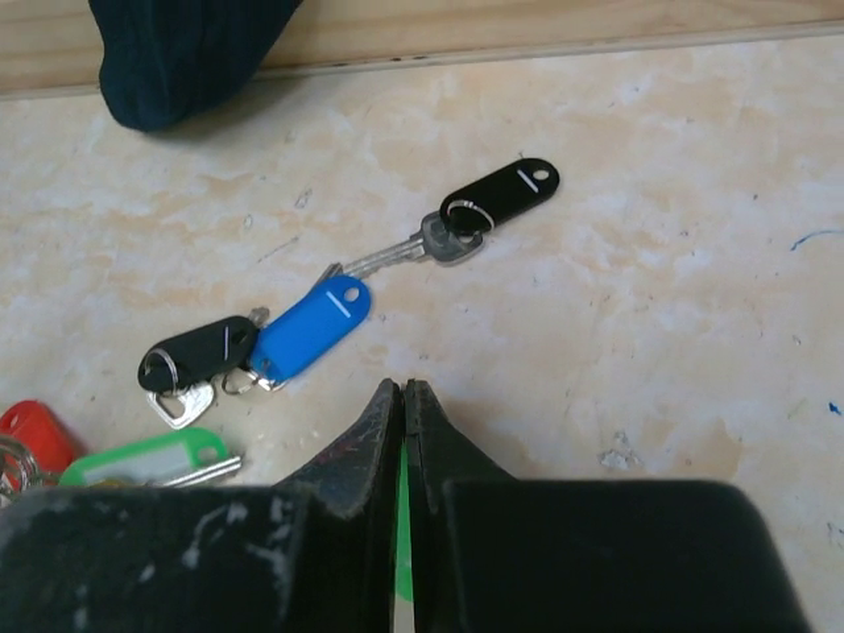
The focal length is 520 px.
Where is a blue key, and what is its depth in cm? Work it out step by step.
Pixel: (338, 303)
Opposite edges: (258, 371), (363, 283)
Size in pixels = sqrt((363 - 258)^2 + (371 - 283)^2) = 137 px
Real size: about 4.9 cm
Distance = focal length * real size / size in pixels = 520 * 4.9 / 137 = 18.6 cm
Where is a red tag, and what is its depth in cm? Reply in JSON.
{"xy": [30, 422], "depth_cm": 18.9}
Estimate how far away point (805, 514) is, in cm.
13.8
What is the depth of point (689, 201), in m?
0.184
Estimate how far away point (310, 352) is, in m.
0.180
